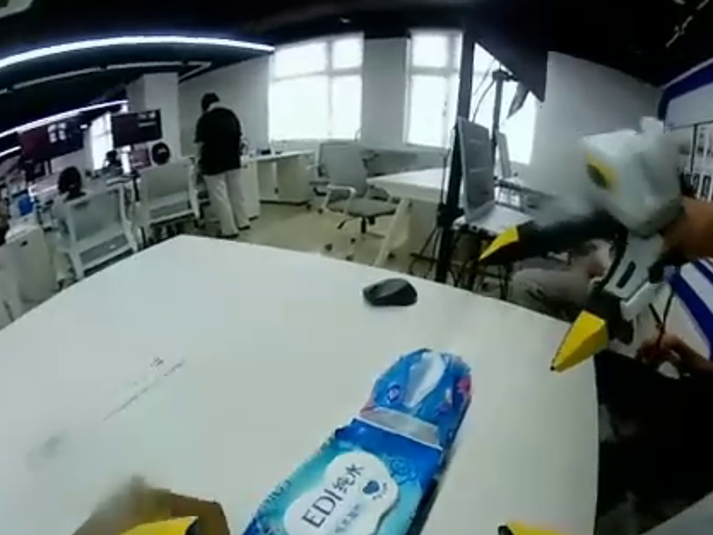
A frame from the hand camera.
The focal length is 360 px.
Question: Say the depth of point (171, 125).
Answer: 4.989m

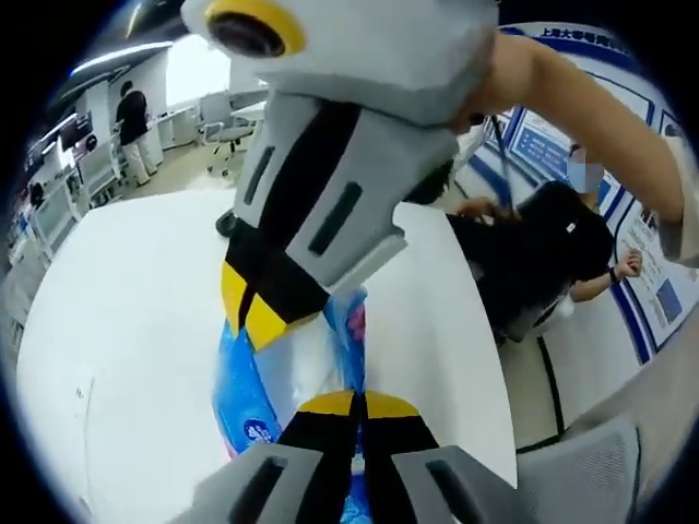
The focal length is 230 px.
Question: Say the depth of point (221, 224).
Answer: 0.316m

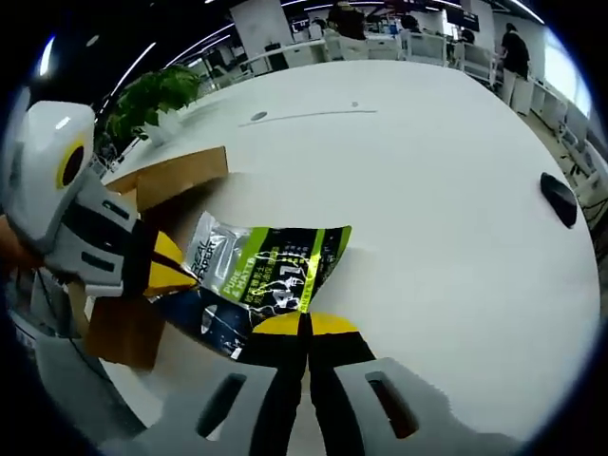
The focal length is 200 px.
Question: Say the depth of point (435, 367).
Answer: 0.095m

